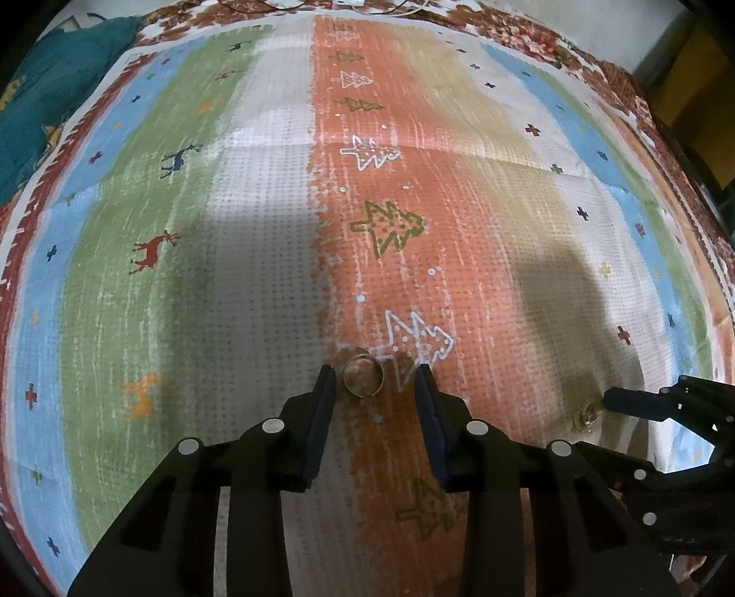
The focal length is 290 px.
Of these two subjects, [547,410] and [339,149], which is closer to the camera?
[547,410]

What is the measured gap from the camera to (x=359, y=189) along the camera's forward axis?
0.167 metres

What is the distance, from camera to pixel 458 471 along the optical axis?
6.0 cm

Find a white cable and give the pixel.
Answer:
(423, 5)

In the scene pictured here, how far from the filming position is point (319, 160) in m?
0.174

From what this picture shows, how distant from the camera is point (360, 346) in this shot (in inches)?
5.20

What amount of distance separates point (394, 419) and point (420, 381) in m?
0.028

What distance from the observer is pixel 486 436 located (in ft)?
0.224

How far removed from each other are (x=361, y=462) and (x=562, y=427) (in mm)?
121

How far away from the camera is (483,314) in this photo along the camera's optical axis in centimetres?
14.8

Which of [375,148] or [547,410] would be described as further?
[375,148]

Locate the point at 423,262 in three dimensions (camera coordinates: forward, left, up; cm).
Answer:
(15.4, -3.1, 2.0)

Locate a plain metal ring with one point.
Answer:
[364,374]

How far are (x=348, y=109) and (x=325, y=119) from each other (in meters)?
0.026

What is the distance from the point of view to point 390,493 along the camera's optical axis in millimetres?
108

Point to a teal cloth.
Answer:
[43,113]

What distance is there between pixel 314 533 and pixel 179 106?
0.347 meters

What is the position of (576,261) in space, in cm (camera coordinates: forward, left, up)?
(17.7, -16.0, 2.9)

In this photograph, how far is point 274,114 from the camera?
0.615 feet

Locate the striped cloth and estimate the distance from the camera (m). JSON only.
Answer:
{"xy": [257, 276], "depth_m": 0.138}

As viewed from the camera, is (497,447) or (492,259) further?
(492,259)
